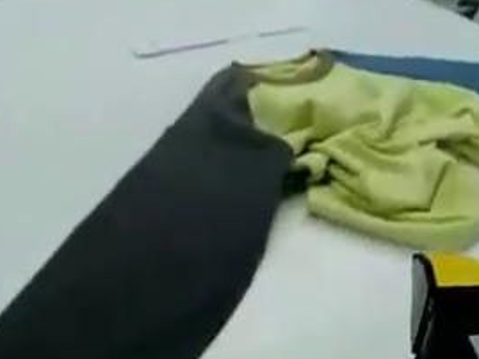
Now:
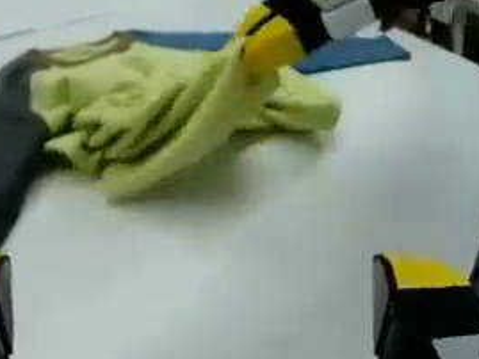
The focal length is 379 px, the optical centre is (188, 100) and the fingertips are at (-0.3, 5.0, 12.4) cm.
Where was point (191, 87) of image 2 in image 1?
[416, 118]
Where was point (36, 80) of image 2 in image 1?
[260, 99]
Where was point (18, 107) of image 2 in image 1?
[248, 126]
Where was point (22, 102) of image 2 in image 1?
[247, 120]
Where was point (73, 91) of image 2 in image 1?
[317, 115]
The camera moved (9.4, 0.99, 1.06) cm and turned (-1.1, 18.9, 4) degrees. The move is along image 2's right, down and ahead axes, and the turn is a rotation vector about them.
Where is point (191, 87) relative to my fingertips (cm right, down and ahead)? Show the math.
In image 1: (416, 118)
Lens distortion: too large to triangulate
Depth by eye ≈ 25.2 cm
Right of the camera = (x − centre x) × depth ÷ focal length = (191 − 188) × 25.2 ÷ 379 = 0.2 cm
Down from the camera = (y − centre y) × depth ÷ focal length = (87 − 100) × 25.2 ÷ 379 = -0.9 cm
Offset = (right, down, depth) − fingertips = (0.2, -0.9, 25.2) − (-0.3, 5.0, 12.4) = (0.5, -5.9, 12.8) cm
If I closed now, would that point be between the fingertips? no
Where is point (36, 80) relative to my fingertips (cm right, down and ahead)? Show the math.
In image 1: (260, 99)
Lens distortion: too large to triangulate
Depth by eye ≈ 33.7 cm
Right of the camera ≈ -14.4 cm
Down from the camera ≈ -1.9 cm
Offset = (right, down, depth) − fingertips = (-14.4, -1.9, 33.7) − (-0.3, 5.0, 12.4) = (-14.1, -6.9, 21.3) cm
If I closed now, would that point be between the fingertips? no
